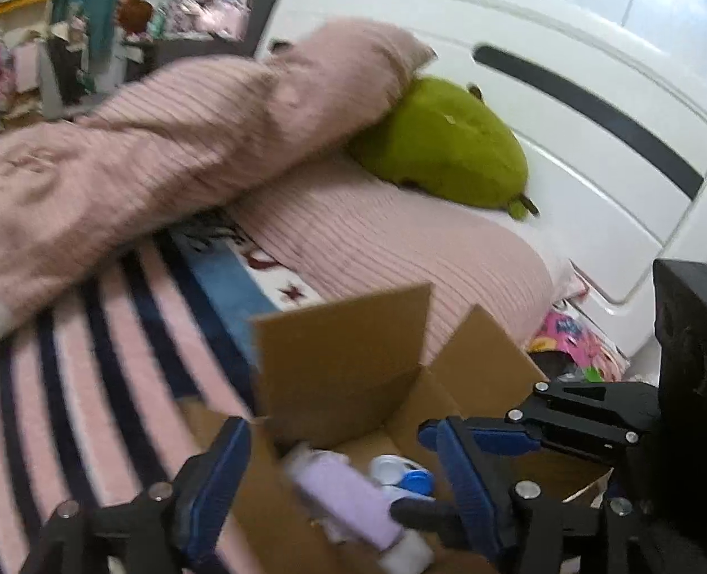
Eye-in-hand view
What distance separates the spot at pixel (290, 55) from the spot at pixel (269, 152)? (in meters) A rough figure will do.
0.17m
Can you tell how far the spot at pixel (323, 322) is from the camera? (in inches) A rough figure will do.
8in
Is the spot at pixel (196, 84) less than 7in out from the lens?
no
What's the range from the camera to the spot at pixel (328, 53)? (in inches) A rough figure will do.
16in
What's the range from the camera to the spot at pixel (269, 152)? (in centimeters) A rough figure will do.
44cm
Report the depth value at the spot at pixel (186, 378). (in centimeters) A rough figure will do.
31cm
